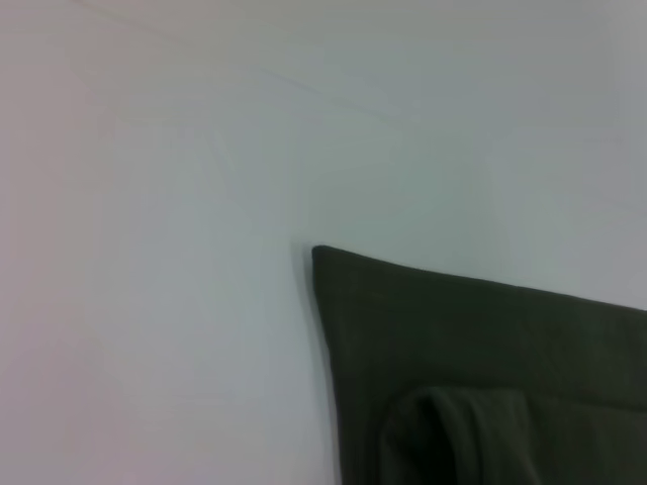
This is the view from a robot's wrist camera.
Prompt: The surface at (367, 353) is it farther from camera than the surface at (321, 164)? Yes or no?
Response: No

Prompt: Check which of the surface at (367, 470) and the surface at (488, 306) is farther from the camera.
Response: It would be the surface at (488, 306).

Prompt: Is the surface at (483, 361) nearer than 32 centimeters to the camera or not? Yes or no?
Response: Yes

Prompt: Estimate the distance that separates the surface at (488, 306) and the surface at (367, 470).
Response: Approximately 10.0 centimeters.

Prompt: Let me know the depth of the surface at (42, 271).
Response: Estimated at 19.9 centimeters.

